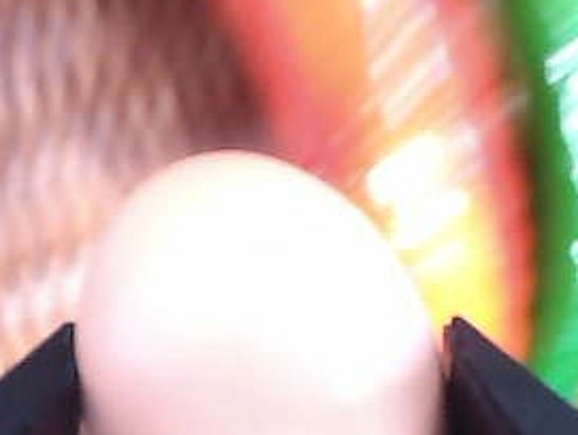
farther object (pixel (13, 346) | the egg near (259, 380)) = pixel (13, 346)
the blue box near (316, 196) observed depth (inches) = Blue box not visible
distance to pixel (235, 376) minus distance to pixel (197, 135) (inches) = -3
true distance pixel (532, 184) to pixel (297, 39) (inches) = 2
